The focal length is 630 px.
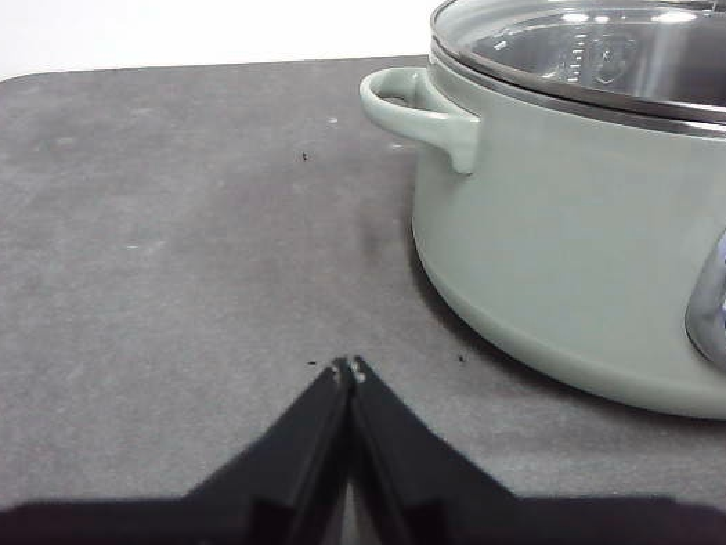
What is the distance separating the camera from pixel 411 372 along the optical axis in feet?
1.001

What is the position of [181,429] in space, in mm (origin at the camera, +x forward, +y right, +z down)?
(278, -80, 69)

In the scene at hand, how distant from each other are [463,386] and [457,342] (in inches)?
1.23

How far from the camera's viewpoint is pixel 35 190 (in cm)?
46.8

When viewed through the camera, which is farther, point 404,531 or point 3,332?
point 3,332

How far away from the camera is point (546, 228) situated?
24.5 centimetres

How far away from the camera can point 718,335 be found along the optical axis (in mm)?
231

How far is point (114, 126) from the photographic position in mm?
575

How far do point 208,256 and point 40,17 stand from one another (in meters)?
0.481

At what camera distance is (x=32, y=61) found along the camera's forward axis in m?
0.711

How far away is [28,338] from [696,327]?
0.312m

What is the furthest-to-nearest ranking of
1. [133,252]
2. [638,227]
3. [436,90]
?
[133,252] → [436,90] → [638,227]

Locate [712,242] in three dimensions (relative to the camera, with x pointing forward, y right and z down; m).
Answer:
(0.215, 0.118, -0.010)

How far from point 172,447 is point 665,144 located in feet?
0.733

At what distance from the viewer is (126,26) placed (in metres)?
0.702

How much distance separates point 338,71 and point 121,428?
1.689 ft

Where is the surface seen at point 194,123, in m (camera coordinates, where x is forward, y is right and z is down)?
(0.577, -0.157, -0.138)

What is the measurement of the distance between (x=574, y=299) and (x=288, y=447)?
18.5 cm

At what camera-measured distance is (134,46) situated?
0.714 metres

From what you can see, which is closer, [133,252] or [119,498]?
[119,498]

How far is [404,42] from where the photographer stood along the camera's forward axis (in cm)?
74.4

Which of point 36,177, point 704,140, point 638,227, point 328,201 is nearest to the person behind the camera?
point 704,140

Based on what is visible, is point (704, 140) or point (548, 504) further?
point (704, 140)
